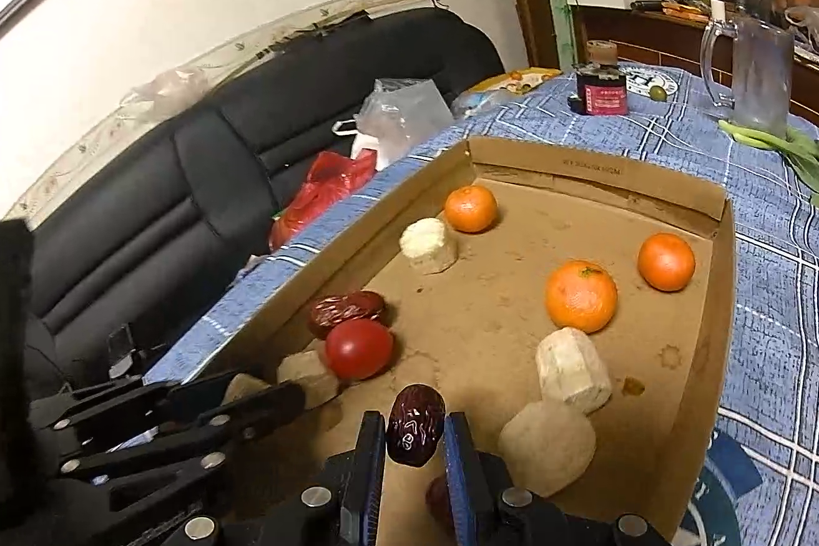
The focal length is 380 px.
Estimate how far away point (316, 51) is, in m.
0.874
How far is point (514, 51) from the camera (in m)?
1.248
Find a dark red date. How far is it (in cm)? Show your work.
Pixel: (416, 433)
Edge pixels: (406, 466), (425, 384)
Apparent span = sqrt((425 - 406)**2 + (466 - 384)**2) = 84 px
Actual span ~ 2.8 cm
Depth = focal length * actual span / apparent span = 380 * 2.8 / 84 = 12.7 cm
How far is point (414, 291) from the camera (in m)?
0.224
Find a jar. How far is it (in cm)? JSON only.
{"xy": [603, 90], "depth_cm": 30.9}
